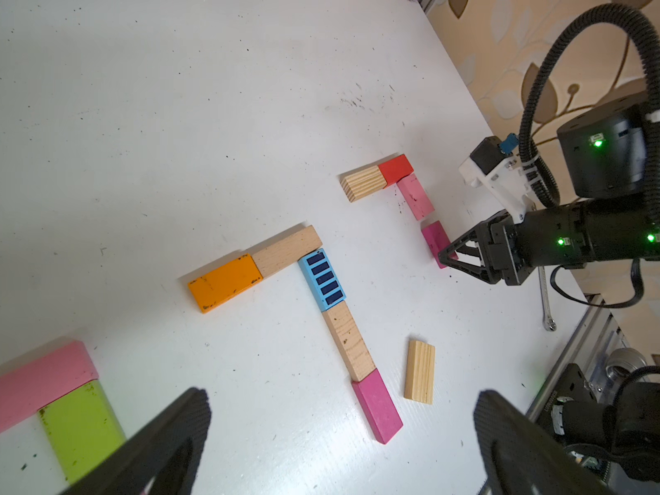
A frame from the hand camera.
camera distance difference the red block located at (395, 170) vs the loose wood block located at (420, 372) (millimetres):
74
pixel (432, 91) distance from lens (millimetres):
512
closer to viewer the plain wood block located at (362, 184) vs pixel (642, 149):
pixel (642, 149)
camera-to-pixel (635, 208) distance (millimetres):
217
